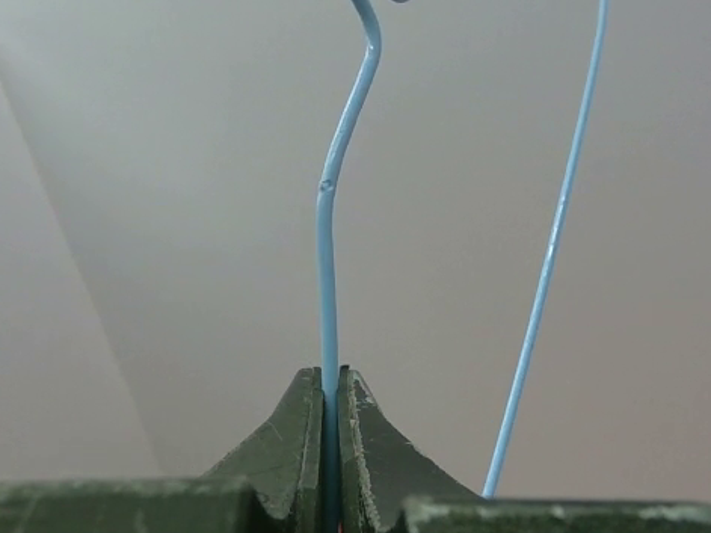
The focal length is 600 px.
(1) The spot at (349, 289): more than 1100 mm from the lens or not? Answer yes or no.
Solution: No.
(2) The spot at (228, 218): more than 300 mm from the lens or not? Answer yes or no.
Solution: Yes.
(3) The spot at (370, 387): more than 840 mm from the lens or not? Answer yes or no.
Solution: No.
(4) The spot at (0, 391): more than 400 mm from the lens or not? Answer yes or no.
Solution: Yes.
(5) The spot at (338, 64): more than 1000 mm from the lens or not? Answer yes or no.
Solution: No.
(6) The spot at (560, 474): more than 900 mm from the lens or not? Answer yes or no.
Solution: No.
